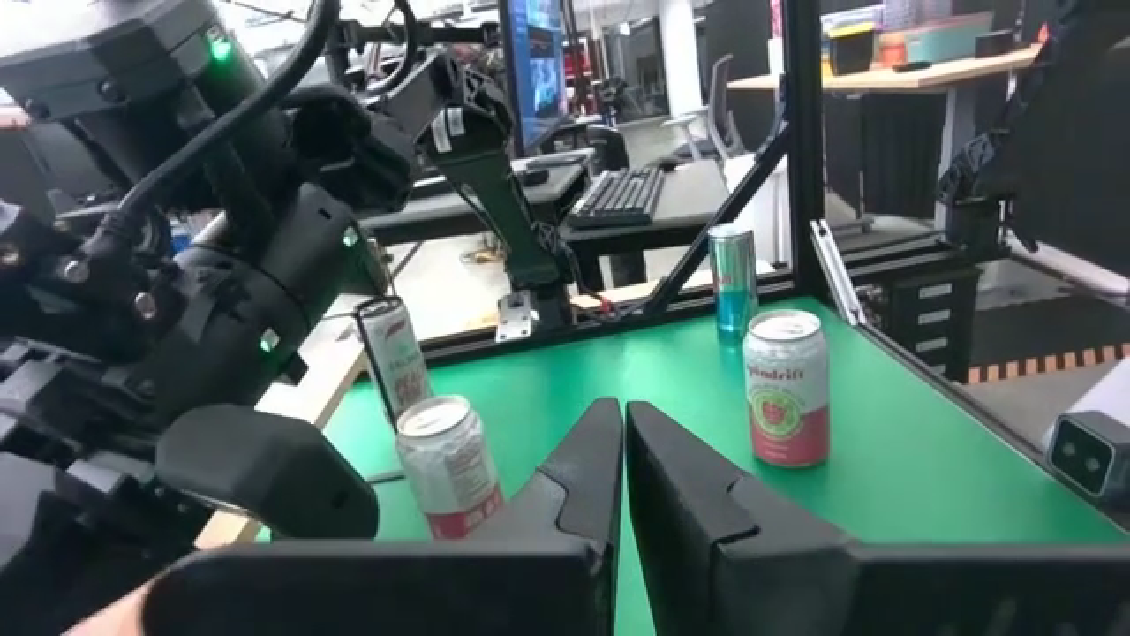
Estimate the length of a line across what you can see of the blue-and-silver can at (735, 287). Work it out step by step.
Actual span ≈ 14.1 cm
Edges: (730, 223), (739, 337)
Apparent span = sqrt((739 - 730)^2 + (337 - 223)^2) = 114 px
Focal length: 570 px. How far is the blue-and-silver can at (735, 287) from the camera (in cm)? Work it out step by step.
Depth = focal length * actual span / apparent span = 570 * 14.1 / 114 = 70.5 cm
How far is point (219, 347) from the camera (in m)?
0.197
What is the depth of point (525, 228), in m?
0.662
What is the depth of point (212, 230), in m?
0.217
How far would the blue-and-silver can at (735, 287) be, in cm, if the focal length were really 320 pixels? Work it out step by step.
Depth = focal length * actual span / apparent span = 320 * 14.1 / 114 = 39.6 cm
